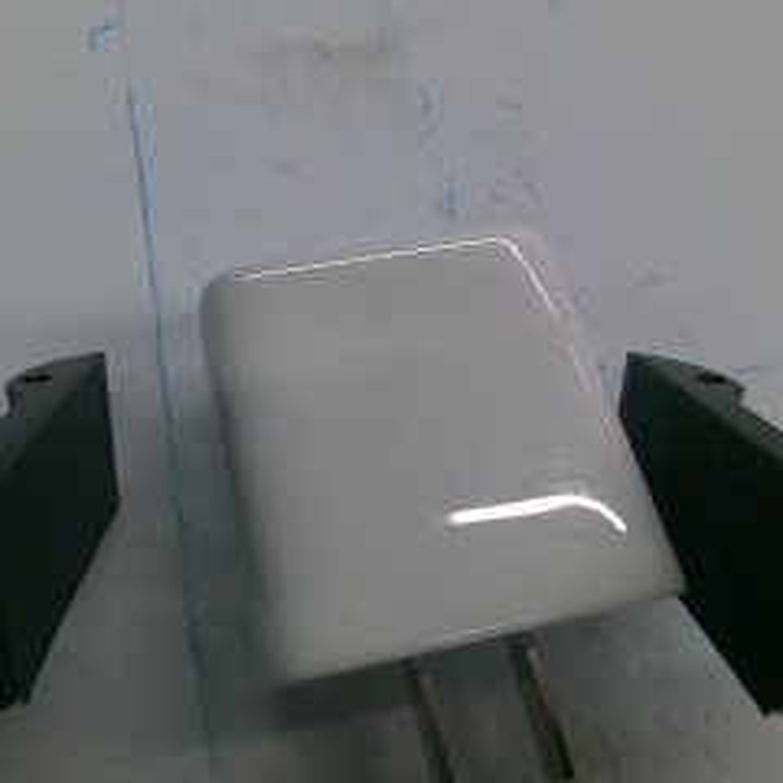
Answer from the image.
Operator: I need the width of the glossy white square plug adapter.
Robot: 4.4 cm.
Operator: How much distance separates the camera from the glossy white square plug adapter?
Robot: 7.6 cm.
